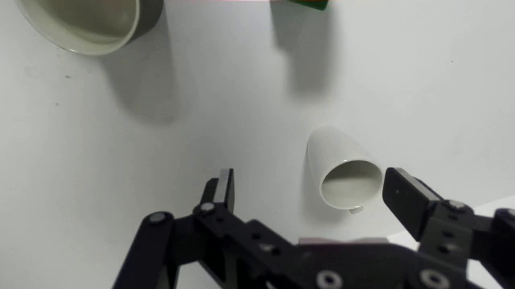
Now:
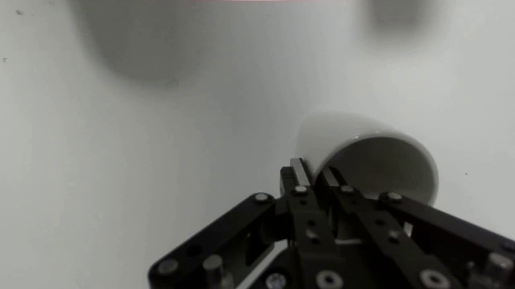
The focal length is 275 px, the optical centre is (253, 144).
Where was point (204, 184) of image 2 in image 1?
[192, 178]
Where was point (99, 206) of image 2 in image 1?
[121, 191]
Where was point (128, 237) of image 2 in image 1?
[141, 210]
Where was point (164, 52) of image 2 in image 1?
[164, 100]
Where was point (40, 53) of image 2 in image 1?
[81, 100]
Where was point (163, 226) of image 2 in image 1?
[165, 203]
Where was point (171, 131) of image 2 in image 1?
[169, 147]
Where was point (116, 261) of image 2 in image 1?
[133, 225]
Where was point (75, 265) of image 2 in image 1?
[105, 228]
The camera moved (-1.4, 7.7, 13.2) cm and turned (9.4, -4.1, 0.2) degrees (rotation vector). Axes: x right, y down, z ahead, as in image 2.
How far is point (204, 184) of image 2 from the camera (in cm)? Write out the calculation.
Match in image 1: (192, 178)
Lens distortion: small
With the camera's turn undone = (192, 178) rotated by (-9.4, 4.1, -0.2) degrees = (211, 225)
Disparity in y = 225 - 184 = 41 px
Pixels from centre = 225 - 144 = 81 px
Depth = (focal length × move down - pixels from centre × move ahead) / disparity = (275 × 7.7 - 81 × 13.2) / 41 = (2117.5 - 1069.2) / 41 = 1048.3 / 41 = 25.6 cm
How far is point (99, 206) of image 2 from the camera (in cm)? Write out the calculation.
Match in image 1: (121, 191)
Lens distortion: small
With the camera's turn undone = (121, 191) rotated by (-9.4, 4.1, -0.2) degrees = (140, 237)
Disparity in x = 140 - 99 = 41 px
Pixels from centre = 140 - 253 = -113 px
Depth = (focal length × move right - pixels from centre × move ahead) / disparity = (275 × (-1.4) - (-113) × 13.2) / 41 = (-385 - (-1491.6)) / 41 = 1106.6 / 41 = 27.0 cm
